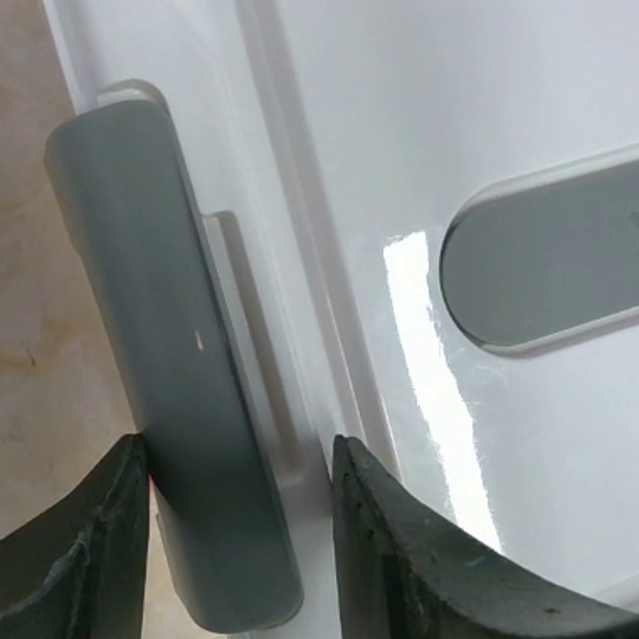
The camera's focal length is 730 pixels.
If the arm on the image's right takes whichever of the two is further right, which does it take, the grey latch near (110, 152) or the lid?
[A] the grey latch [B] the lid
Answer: B
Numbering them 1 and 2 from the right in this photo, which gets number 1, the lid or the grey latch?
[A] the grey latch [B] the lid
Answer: B
